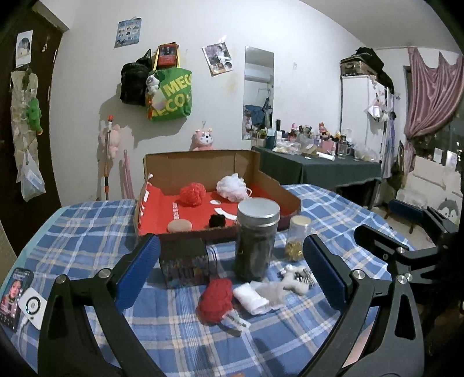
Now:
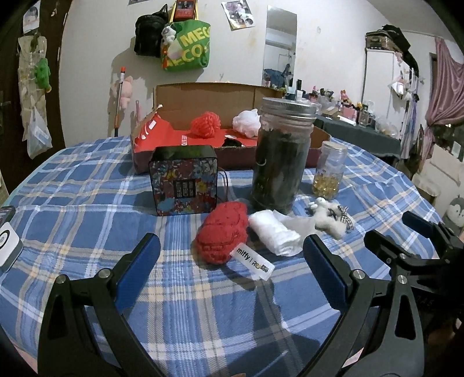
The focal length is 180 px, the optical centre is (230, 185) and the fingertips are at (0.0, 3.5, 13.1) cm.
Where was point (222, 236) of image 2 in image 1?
[216, 307]
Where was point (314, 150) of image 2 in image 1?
[286, 217]
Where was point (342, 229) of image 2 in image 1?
[305, 289]
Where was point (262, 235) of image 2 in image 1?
[242, 302]
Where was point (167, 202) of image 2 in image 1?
[174, 281]
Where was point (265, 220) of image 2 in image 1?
[244, 292]
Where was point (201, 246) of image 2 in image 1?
[203, 312]
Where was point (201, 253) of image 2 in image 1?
[203, 316]
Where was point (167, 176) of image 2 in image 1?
[173, 267]
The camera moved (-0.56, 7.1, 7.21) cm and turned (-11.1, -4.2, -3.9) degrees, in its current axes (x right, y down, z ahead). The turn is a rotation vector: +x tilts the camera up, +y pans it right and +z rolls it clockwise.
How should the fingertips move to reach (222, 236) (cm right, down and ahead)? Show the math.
In image 1: (216, 307)
Lens distortion: too large to triangulate
Depth ≈ 13.7 cm
Right of the camera = (x - centre x) · depth / focal length = (222 - 230) · 13.7 / 180 = -0.6 cm
Down from the camera = (y - centre y) · depth / focal length = (236 - 185) · 13.7 / 180 = 3.9 cm
Offset = (right, down, depth) - fingertips = (-0.6, 3.9, 13.7) - (0.0, 3.5, 13.1) = (-0.6, 0.4, 0.6) cm
Is that point where the fingertips would close? yes
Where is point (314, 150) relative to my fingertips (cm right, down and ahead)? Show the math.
In image 1: (286, 217)
Lens distortion: too large to triangulate
Depth ≈ 30.3 cm
Right of the camera ≈ 15.7 cm
Down from the camera ≈ -6.5 cm
Offset = (right, down, depth) - fingertips = (15.7, -6.5, 30.3) - (0.0, 3.5, 13.1) = (15.7, -10.0, 17.2) cm
Is that point where the fingertips would close? no
